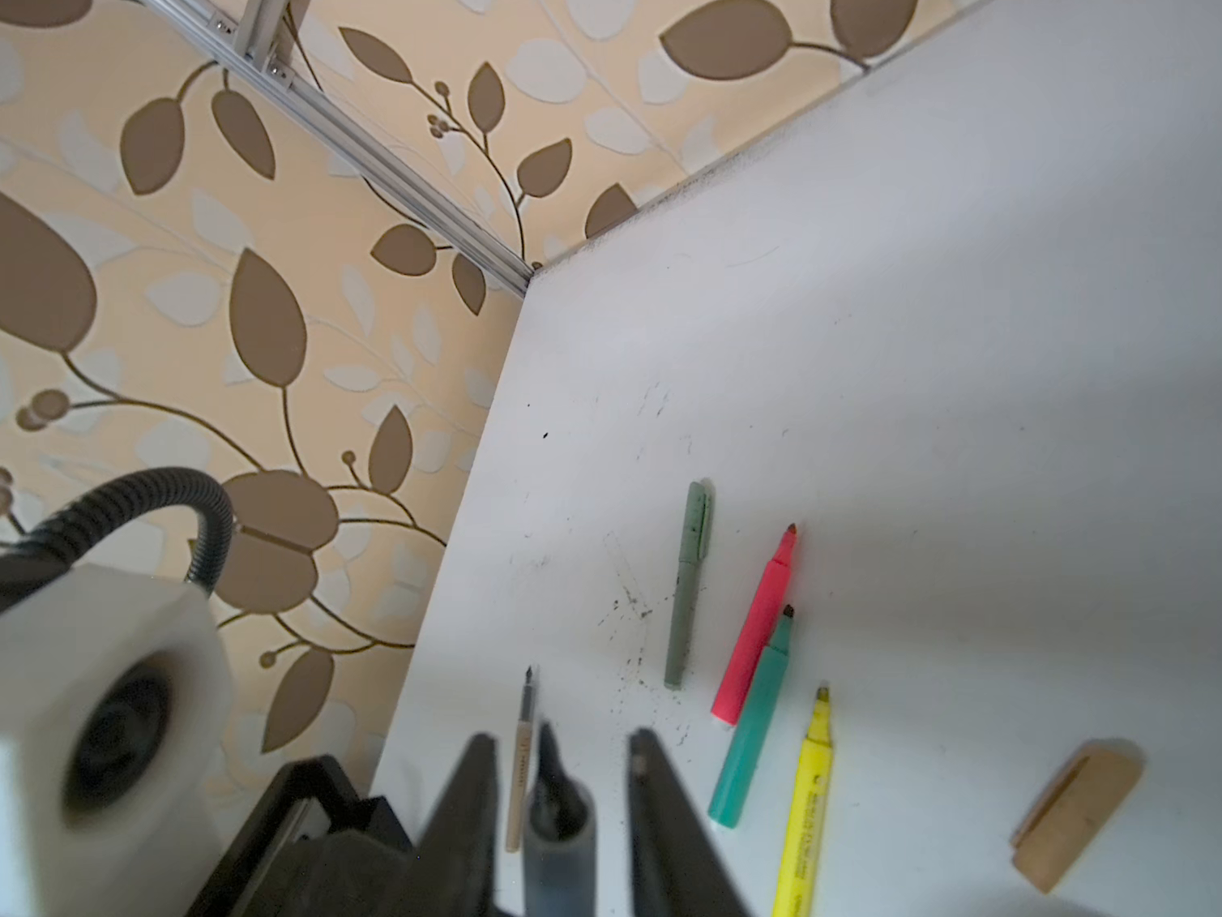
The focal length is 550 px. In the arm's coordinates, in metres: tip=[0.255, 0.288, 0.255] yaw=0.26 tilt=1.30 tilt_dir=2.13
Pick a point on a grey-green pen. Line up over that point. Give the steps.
Grey-green pen: at (686, 584)
Spot straight below the gripper: (556, 762)
Error right in the image ~ -0.112 m, after correcting for the viewing angle (in raw pixels, the point is right of the landing spot)
Error up in the image ~ 0.156 m
Image right, in the arm's axes = (cos(yaw), sin(yaw)) = (cos(0.26), sin(0.26)) = (0.966, 0.257)
Image up, in the arm's axes = (-sin(yaw), cos(yaw)) = (-0.257, 0.966)
Move = error right * image right + error up * image up = -0.112 * (0.966, 0.257) + 0.156 * (-0.257, 0.966) = (-0.148, 0.122) m
Goal = tip + move = (0.255, 0.288) + (-0.148, 0.122) = (0.107, 0.410) m
Distance to move = sqrt((-0.148)**2 + 0.122**2) = 0.192 m
Already lined up (within 0.02 m)? 0.192 >= 0.02, so no
